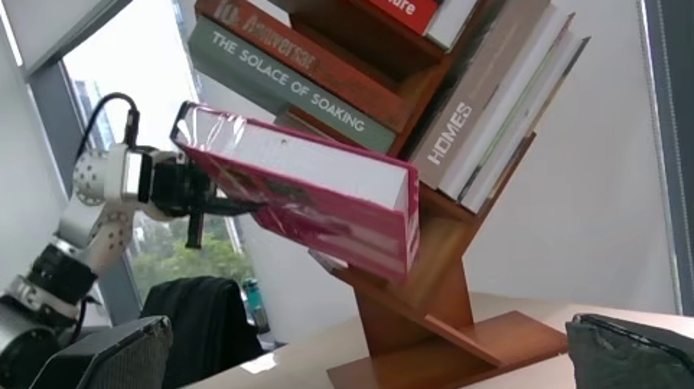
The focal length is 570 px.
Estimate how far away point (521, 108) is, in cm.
55.7
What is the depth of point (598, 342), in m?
0.09
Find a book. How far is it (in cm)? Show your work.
Position in the image: (225, 58)
Edge pixels: (191, 37), (385, 150)
Size in the image = √((385 − 191)² + (150 − 37)²) = 225 px
Real size ≈ 20.0 cm
Distance from the camera = focal length × real size / size in the image = 570 × 20.0 / 225 = 50.7 cm
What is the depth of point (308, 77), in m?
0.50
